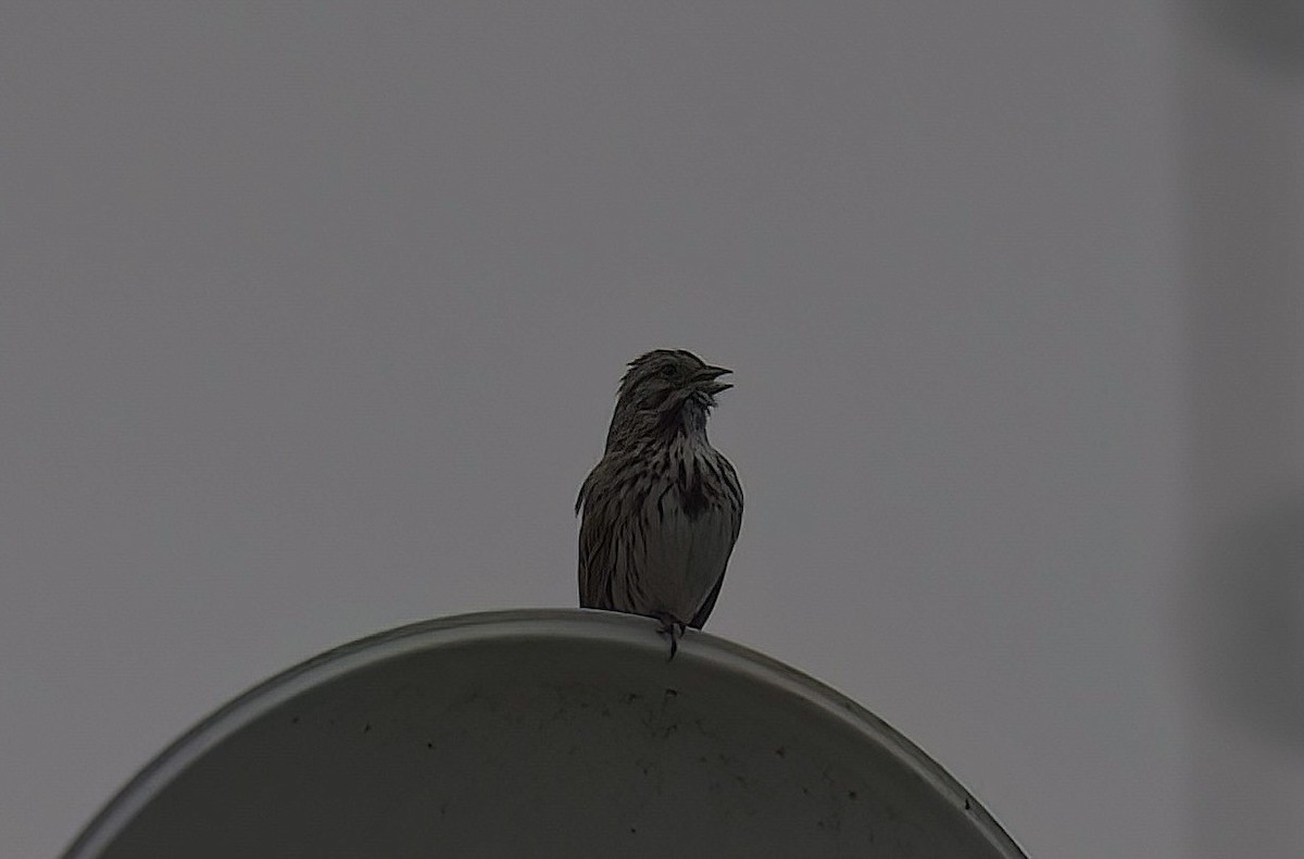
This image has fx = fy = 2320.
From the lens, the bird perched on rim is about 35.5 inches away.
The depth of point x=649, y=570 is 35.2 inches.
Ranking point x=623, y=632 and point x=1226, y=390 by depth, the farther comes out as point x=623, y=632.
The camera is separated from point x=1271, y=323 by 19.9 inches.
